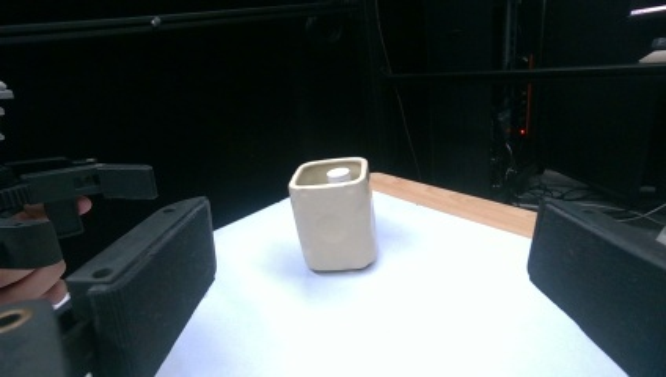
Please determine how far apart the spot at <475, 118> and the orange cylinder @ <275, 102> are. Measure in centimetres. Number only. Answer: not in frame
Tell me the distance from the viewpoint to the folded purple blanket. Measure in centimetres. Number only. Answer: folded purple blanket not visible
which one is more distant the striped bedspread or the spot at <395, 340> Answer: can't see any striped bedspread
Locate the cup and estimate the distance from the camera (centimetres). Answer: <333, 214>, 35.0cm
